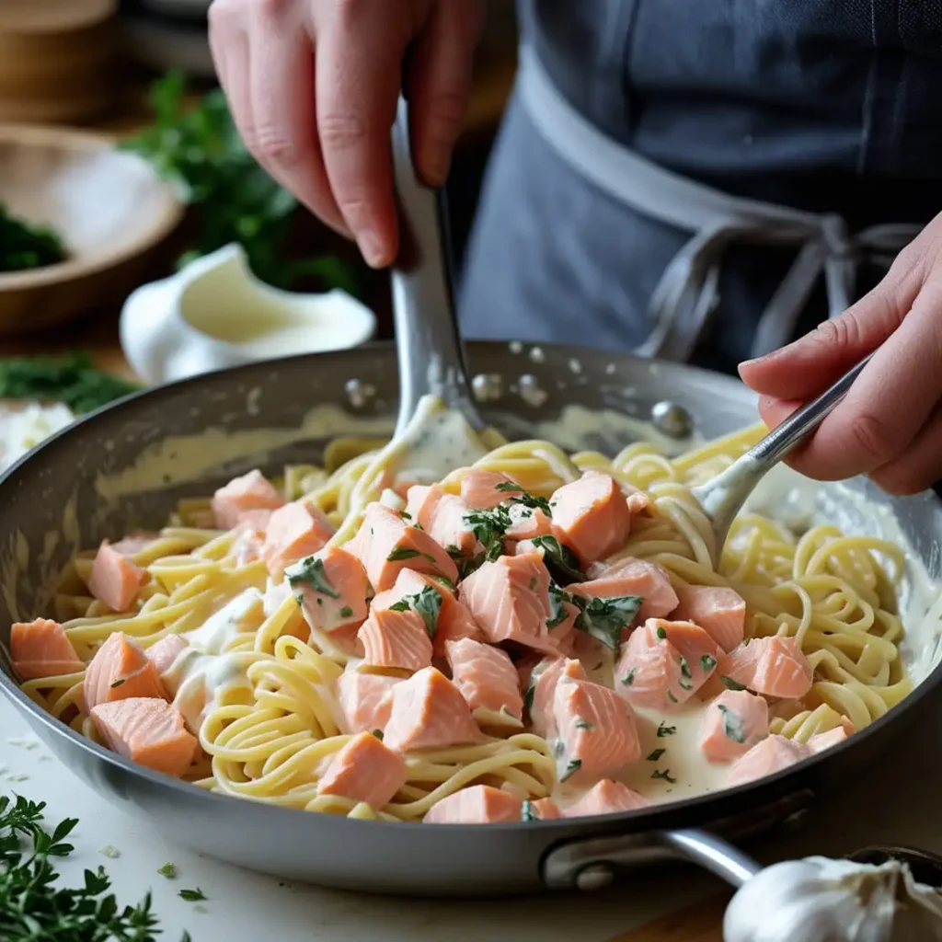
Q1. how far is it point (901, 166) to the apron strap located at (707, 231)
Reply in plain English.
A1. It comes to 7.6 centimetres.

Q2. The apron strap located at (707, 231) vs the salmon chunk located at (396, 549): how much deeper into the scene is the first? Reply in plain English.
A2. 16.2 centimetres more distance.

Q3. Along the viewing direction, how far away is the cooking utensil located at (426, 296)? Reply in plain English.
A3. The cooking utensil located at (426, 296) sits about 73.6 centimetres away.

